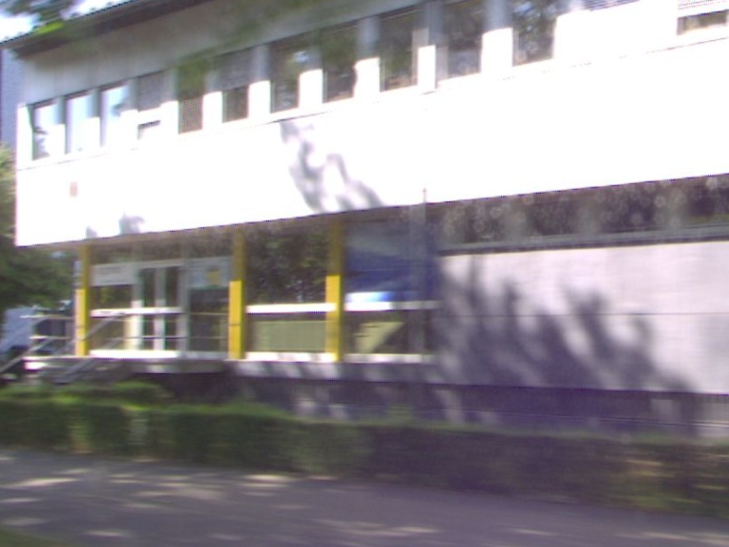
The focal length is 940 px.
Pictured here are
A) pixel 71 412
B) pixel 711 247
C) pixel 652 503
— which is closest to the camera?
pixel 652 503

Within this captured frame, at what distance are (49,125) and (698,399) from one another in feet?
63.2

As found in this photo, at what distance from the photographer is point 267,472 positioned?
11728mm

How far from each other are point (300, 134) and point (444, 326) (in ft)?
16.1

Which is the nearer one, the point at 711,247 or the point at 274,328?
the point at 711,247

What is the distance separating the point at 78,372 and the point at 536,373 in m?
10.3

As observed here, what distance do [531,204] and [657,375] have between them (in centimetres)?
373

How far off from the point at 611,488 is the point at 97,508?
4.85 m

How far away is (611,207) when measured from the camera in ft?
49.1

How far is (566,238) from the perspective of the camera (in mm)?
15110

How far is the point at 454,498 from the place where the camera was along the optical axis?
30.4 feet

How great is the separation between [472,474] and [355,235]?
9.77 metres

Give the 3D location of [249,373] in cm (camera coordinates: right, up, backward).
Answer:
(-232, -204, -2058)

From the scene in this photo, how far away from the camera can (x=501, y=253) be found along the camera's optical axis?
631 inches

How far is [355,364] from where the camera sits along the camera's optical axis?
18.3 meters

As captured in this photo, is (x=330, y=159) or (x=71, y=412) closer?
(x=71, y=412)

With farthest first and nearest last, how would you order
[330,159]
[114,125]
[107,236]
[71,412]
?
[114,125] > [107,236] > [330,159] > [71,412]

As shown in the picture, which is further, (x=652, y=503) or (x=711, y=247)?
(x=711, y=247)

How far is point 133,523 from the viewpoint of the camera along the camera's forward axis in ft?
28.2

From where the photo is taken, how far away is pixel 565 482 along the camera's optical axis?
29.6 ft

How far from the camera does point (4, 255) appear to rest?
30822 millimetres

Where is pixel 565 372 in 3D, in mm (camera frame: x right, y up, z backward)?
(3256, -1546, -14909)

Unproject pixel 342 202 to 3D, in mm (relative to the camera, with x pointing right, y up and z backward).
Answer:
(-344, 1253, -18128)
